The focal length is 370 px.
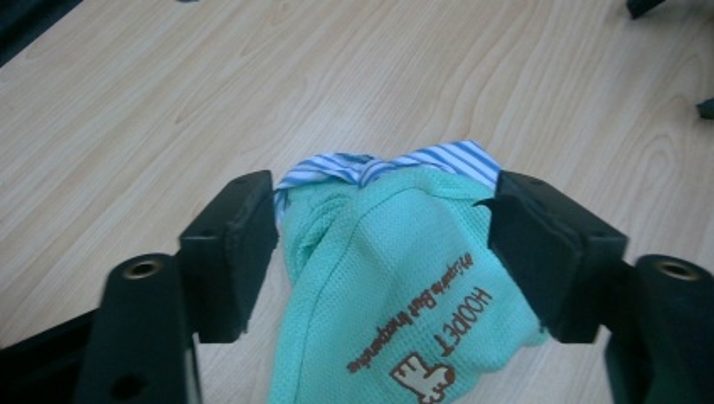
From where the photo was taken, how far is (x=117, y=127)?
0.277 m

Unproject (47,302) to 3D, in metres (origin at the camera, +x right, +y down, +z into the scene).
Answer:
(-0.195, 0.063, 0.228)

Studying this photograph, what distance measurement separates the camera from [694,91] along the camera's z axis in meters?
0.244

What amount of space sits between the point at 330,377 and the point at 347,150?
142 mm

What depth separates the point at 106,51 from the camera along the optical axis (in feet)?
1.019

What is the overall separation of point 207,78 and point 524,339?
280mm

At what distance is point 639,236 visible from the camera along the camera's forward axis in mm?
210

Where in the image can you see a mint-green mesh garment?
(396, 310)

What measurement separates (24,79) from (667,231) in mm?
485

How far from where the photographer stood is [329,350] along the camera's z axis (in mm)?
179

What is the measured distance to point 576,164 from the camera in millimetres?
232

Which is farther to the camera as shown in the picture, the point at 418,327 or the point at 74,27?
the point at 74,27

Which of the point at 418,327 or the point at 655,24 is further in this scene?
the point at 655,24

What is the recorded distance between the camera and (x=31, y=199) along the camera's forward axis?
0.259 metres

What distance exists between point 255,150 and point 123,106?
0.121m

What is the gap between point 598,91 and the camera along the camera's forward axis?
0.823 feet

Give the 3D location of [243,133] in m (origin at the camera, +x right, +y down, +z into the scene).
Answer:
(-0.082, -0.050, 0.264)

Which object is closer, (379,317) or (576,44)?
(379,317)
